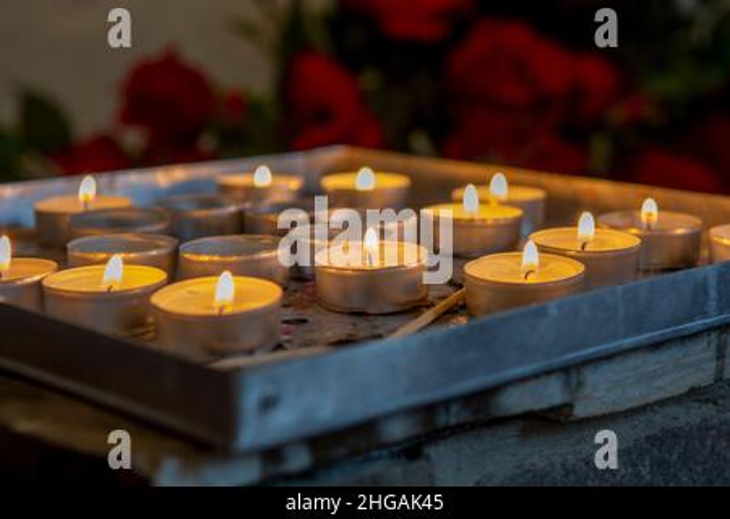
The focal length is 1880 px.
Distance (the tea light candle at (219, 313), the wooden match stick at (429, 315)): 0.07 metres
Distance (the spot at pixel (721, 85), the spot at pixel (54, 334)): 0.42 metres
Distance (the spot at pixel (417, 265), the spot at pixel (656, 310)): 0.08 metres
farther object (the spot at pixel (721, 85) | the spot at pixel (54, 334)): the spot at pixel (721, 85)
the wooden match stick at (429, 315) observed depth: 0.59 metres
